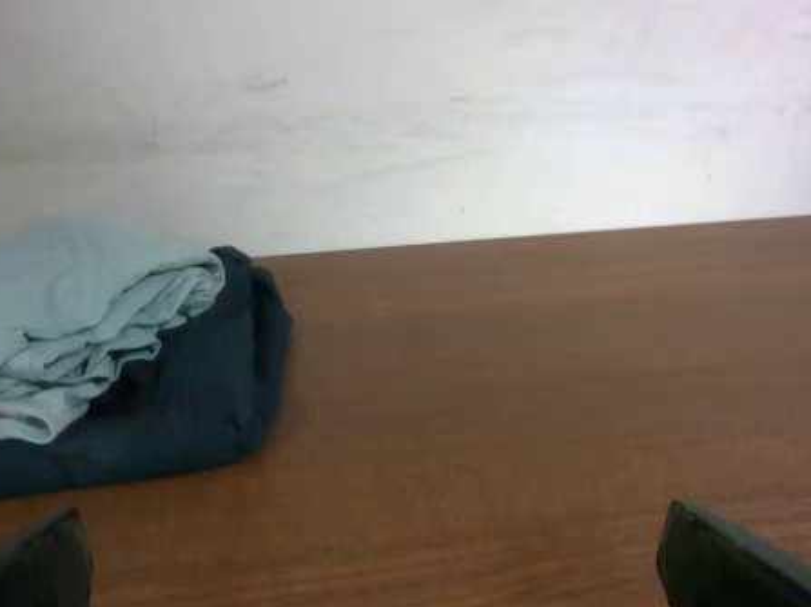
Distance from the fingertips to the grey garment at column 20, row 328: 0.302m.
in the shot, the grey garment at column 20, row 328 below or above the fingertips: Above.
